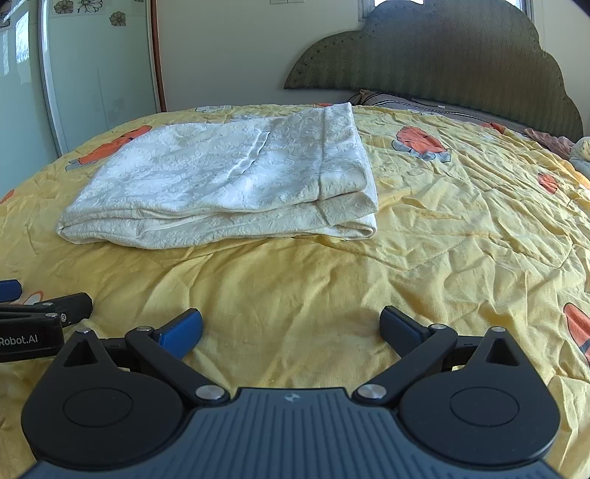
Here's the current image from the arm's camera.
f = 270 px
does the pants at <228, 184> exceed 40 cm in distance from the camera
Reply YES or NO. NO.
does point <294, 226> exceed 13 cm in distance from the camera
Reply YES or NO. YES.
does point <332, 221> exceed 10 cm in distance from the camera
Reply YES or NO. YES.
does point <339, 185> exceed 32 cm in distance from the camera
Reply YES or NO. NO.
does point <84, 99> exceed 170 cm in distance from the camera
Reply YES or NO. NO.
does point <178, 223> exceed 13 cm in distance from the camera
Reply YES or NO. YES.
